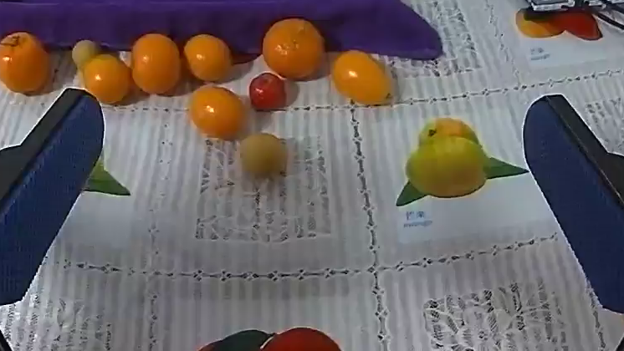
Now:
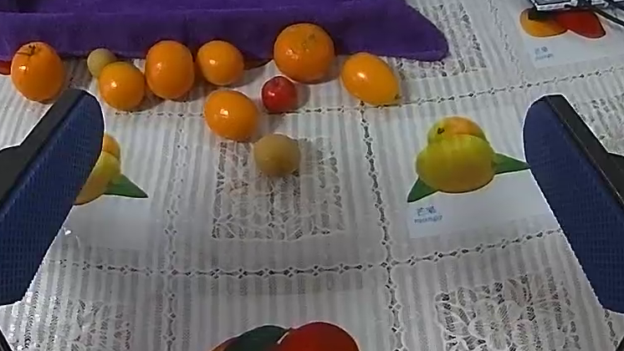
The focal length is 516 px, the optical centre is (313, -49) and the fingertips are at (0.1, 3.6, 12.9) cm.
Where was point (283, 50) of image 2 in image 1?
[272, 46]
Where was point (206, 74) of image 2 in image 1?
[192, 69]
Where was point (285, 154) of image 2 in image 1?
[272, 154]
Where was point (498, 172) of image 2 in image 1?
[490, 177]
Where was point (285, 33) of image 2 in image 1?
[275, 28]
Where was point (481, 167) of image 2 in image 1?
[473, 171]
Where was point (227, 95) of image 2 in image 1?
[213, 91]
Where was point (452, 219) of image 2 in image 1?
[442, 224]
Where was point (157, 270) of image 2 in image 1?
[139, 270]
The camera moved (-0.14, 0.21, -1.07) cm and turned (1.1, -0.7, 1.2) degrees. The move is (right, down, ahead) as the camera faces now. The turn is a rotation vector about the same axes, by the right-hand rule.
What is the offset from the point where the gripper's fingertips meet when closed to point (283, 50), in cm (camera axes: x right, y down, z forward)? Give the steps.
Same point in image 1: (272, 46)
Lens distortion: small
Corrected for the turn = (272, 46) rotated by (-1.1, 0.7, -1.2) degrees = (280, 57)
Disparity in y = 57 - 50 = 7 px, too small to triangulate
Depth by eye ≈ 35.6 cm
Right of the camera = (x - centre x) · depth / focal length = (283 - 313) · 35.6 / 516 = -2.1 cm
Down from the camera = (y - centre y) · depth / focal length = (50 - (-49)) · 35.6 / 516 = 6.8 cm
Offset = (right, down, depth) - fingertips = (-2.1, 6.8, 35.6) - (0.1, 3.6, 12.9) = (-2.2, 3.2, 22.7) cm
Between the fingers? no
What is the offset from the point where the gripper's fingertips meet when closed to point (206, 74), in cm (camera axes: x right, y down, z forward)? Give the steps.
Same point in image 1: (192, 69)
Lens distortion: small
Corrected for the turn = (192, 69) rotated by (-1.1, 0.7, -1.2) degrees = (201, 82)
Disparity in y = 82 - 74 = 8 px, too small to triangulate
Depth by eye ≈ 35.1 cm
Right of the camera ≈ -7.6 cm
Down from the camera ≈ 8.7 cm
Offset = (right, down, depth) - fingertips = (-7.6, 8.7, 35.1) - (0.1, 3.6, 12.9) = (-7.7, 5.1, 22.2) cm
Between the fingers? no
